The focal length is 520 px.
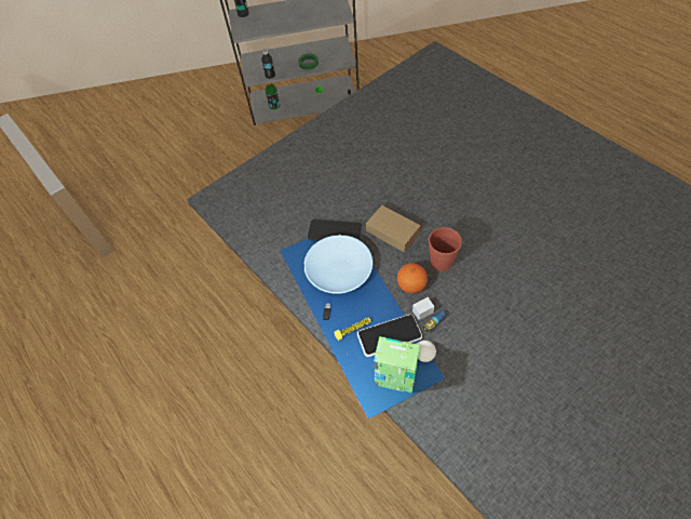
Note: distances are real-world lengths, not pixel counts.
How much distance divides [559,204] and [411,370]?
2.567ft

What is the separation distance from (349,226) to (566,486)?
2.895 ft

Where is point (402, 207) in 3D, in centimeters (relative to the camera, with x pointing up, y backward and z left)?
(16.4, -161.8, -17.8)

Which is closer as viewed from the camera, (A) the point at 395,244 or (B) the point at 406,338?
(B) the point at 406,338

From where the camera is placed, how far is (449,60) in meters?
2.001

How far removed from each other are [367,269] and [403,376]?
0.358 m

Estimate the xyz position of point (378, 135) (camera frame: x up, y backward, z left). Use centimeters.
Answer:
(43.1, -179.8, -11.5)

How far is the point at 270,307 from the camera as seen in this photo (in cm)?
231.8

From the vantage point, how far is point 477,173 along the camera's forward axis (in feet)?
5.495

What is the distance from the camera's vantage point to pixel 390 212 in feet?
5.109

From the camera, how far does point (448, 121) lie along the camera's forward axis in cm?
181.5

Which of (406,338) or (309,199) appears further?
(309,199)

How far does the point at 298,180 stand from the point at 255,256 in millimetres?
321

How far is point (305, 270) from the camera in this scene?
1447mm

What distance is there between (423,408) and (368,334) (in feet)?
0.773

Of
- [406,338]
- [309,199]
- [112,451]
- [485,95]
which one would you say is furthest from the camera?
[112,451]

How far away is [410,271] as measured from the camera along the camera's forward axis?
1396 mm

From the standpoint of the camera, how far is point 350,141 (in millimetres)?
1792

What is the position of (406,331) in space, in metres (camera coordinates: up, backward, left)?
(-0.191, -1.373, -0.162)

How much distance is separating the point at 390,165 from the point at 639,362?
92.2 centimetres

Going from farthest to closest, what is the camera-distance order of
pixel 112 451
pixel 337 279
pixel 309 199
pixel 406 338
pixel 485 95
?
1. pixel 112 451
2. pixel 485 95
3. pixel 309 199
4. pixel 337 279
5. pixel 406 338

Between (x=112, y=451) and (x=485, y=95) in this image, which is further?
(x=112, y=451)

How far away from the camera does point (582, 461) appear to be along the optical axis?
3.874 ft
